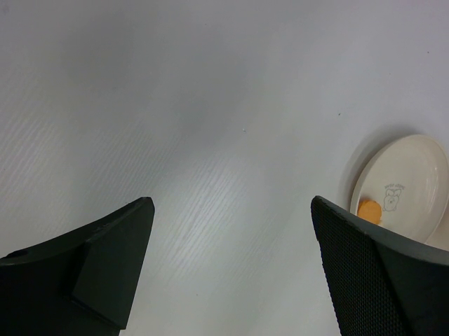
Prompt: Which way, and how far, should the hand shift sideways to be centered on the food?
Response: 19.4 centimetres right

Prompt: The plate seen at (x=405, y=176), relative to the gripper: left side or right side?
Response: Right

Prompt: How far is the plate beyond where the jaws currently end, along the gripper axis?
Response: 17.7 centimetres

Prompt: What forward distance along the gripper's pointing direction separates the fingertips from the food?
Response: 11.9 centimetres

